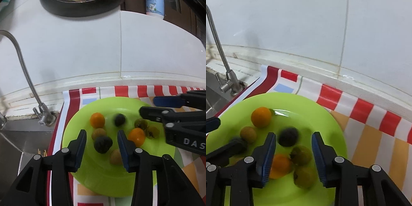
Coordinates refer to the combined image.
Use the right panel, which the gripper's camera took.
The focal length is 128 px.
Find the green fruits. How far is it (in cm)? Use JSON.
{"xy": [301, 154], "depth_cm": 14.8}
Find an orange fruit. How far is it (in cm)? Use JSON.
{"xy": [280, 165], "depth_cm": 13.8}
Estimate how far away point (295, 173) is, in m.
0.137
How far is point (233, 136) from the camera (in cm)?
19.0
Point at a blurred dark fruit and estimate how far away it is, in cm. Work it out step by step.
Pixel: (288, 136)
Edges: (288, 127), (288, 147)
Apparent span = 147 − 127 = 20 px
Actual span ≈ 3.0 cm
Distance from the camera = focal length × actual span ÷ apparent span = 128 × 3.0 ÷ 20 = 19.2 cm
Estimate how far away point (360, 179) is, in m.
0.061
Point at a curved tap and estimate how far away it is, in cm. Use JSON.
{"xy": [212, 27], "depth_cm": 17.6}
